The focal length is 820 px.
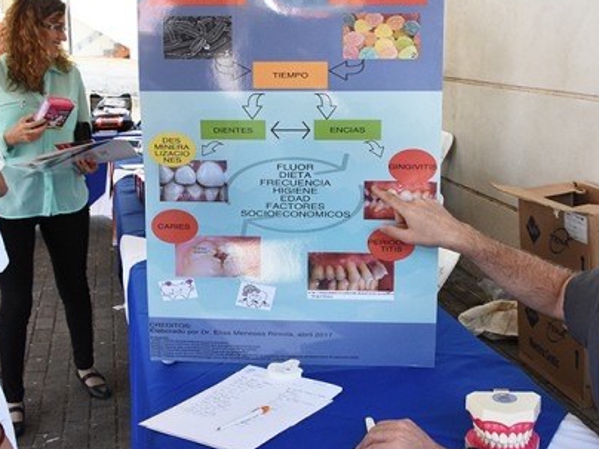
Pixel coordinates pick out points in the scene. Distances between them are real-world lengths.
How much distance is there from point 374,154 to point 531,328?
7.00 feet

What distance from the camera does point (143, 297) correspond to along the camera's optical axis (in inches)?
83.7

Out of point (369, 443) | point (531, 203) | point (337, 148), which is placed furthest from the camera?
point (531, 203)

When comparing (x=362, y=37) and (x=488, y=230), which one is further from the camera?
(x=488, y=230)

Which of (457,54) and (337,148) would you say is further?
(457,54)

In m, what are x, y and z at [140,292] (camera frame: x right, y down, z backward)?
(-0.42, 0.18, -2.16)

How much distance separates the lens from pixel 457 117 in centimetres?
514

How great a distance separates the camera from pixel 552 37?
154 inches

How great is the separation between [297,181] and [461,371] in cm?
54

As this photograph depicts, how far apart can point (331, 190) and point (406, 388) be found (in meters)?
0.43

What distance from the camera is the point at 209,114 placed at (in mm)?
1644

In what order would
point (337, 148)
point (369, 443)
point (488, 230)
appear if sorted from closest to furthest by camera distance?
point (369, 443), point (337, 148), point (488, 230)

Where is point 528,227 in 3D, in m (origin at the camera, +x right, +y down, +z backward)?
(0.99, 0.01, -3.53)

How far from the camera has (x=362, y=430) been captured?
4.91 ft

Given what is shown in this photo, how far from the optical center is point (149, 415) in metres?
1.58

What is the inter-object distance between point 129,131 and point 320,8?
4.14 metres

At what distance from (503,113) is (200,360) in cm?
316

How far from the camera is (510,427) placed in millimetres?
1350

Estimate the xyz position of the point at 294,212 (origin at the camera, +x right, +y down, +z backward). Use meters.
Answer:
(-0.01, -0.02, -1.68)

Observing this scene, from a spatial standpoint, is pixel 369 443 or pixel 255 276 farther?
pixel 255 276

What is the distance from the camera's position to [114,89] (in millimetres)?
11583

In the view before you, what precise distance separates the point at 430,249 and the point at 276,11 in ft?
1.88

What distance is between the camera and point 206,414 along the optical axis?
1.53 metres
